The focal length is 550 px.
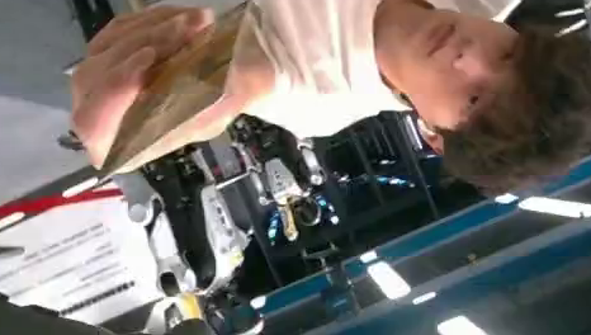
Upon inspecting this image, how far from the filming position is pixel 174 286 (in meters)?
1.91

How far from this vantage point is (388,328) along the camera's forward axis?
415.0 cm

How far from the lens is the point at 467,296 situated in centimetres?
413.2

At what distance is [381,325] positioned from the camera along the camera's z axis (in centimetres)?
414.3

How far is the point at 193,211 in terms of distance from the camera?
6.735ft

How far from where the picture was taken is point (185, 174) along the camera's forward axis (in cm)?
217.4

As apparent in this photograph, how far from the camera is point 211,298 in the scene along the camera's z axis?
7.111 feet

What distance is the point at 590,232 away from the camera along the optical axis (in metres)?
4.07
